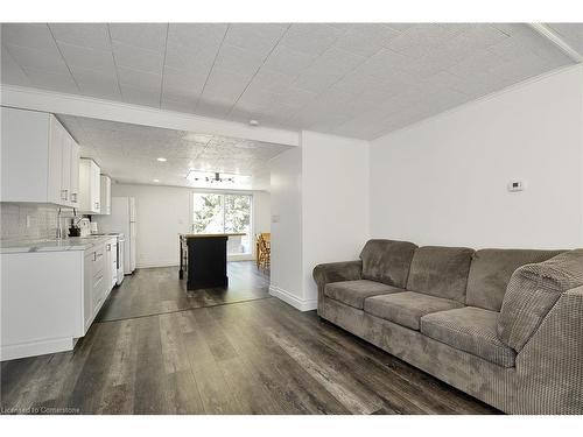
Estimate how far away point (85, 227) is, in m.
4.578
